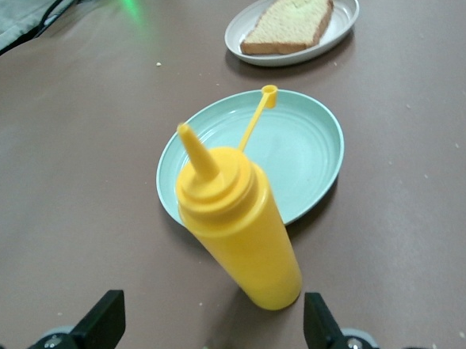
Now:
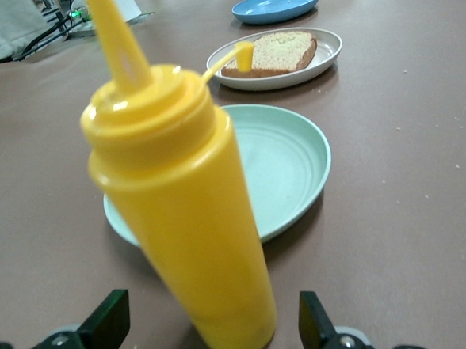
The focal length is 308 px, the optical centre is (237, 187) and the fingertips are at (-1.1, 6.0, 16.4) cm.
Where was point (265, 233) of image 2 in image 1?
[291, 218]
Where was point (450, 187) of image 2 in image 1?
[448, 167]
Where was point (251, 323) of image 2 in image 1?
[284, 290]
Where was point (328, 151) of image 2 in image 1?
[341, 140]
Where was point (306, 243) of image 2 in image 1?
[323, 220]
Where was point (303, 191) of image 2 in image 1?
[321, 175]
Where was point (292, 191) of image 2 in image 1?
[312, 174]
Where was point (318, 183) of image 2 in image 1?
[334, 170]
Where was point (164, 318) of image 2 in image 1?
[218, 282]
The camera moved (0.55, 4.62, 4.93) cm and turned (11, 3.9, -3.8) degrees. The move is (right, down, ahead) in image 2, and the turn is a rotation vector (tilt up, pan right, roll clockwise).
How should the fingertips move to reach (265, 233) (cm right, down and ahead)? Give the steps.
In image 1: (291, 218)
Lens distortion: small
Corrected for the turn = (291, 218) rotated by (-11, -3.9, 3.8) degrees = (267, 282)
Disparity in y = 282 - 233 = 49 px
Pixels from centre = 282 - 187 = 95 px
Depth = (focal length * move down - pixels from centre * move ahead) / disparity = (308 * 4.62 - 95 * 4.93) / 49 = (1422.96 - 468.35) / 49 = 954.61 / 49 = 19.5 cm
Right of the camera = (x - centre x) * depth / focal length = (265 - 237) * 19.5 / 308 = 1.8 cm
Down from the camera = (y - centre y) * depth / focal length = (233 - 187) * 19.5 / 308 = 2.9 cm
Offset = (right, down, depth) - fingertips = (1.8, 2.9, 19.5) - (-1.1, 6.0, 16.4) = (2.9, -3.1, 3.1) cm
Between the fingers? no
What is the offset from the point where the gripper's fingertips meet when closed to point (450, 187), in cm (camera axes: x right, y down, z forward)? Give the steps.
In image 1: (448, 167)
Lens distortion: small
Corrected for the turn = (448, 167) rotated by (-11, -3.9, 3.8) degrees = (419, 239)
Disparity in y = 239 - 187 = 52 px
Pixels from centre = 239 - 187 = 52 px
Depth = (focal length * move down - pixels from centre * move ahead) / disparity = (308 * 4.62 - 52 * 4.93) / 52 = (1422.96 - 256.36) / 52 = 1166.6 / 52 = 22.4 cm
Right of the camera: about 15.7 cm
Down from the camera: about 0.0 cm
Offset = (right, down, depth) - fingertips = (15.7, 0.0, 22.4) - (-1.1, 6.0, 16.4) = (16.8, -6.0, 6.0) cm
Between the fingers? no
